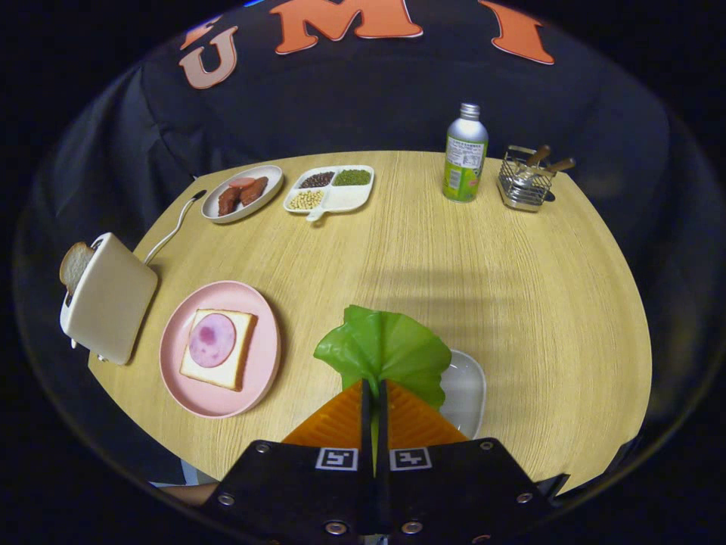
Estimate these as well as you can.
In this photo, does the spot at (304,288) lie less than 0.1 m from the point the shot was taken from?
1: Yes
2: No

2

Which would the camera see as farther away: the spot at (319,375) or the spot at (459,169)?
1: the spot at (459,169)
2: the spot at (319,375)

1

Depth estimate for the spot at (389,196), please.
1: 0.193 m
2: 0.871 m
3: 0.410 m
4: 1.849 m

3

